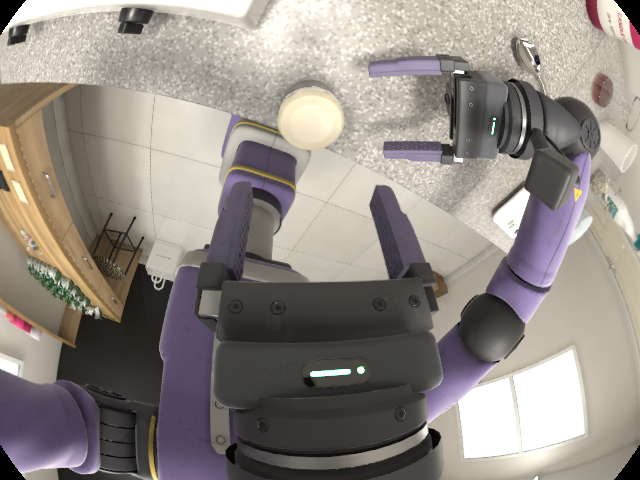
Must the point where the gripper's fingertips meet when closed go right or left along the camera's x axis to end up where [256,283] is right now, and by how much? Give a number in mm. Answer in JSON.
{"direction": "left", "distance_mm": 16}

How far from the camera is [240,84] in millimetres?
196

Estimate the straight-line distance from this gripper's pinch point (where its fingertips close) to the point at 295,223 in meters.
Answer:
1.554

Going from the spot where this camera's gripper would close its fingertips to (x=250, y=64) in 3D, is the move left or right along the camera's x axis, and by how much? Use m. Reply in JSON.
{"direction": "left", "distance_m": 0.068}

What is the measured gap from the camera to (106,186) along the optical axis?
1.159m

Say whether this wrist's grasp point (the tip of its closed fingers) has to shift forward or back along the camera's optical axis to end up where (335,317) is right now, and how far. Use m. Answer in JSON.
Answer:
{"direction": "back", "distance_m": 0.062}

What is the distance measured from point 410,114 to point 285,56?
0.521ft

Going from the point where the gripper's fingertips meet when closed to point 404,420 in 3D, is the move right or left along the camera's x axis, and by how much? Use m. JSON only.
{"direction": "right", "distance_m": 0.023}

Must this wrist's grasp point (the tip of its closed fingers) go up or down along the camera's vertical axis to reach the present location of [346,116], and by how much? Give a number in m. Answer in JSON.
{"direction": "up", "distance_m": 0.116}

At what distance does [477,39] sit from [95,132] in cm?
179.3

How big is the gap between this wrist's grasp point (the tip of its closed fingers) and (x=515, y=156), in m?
0.185

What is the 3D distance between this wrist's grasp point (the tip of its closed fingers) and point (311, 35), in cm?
17.6

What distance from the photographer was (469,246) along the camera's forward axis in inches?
82.47

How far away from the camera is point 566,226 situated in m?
0.114

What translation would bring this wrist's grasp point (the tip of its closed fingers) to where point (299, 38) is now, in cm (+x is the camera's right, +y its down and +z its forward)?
(-1.7, -17.1, 3.5)

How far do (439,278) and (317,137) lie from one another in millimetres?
2722

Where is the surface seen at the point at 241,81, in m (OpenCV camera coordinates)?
(-0.084, -0.169, 0.193)

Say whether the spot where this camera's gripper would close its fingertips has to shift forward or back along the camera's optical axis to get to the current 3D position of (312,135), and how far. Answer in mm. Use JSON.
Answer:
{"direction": "forward", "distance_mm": 67}

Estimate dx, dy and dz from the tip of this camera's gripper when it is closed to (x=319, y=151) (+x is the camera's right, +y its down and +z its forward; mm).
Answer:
(1, -465, 1080)

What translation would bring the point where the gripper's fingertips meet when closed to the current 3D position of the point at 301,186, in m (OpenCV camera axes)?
(-0.112, -0.307, 1.272)
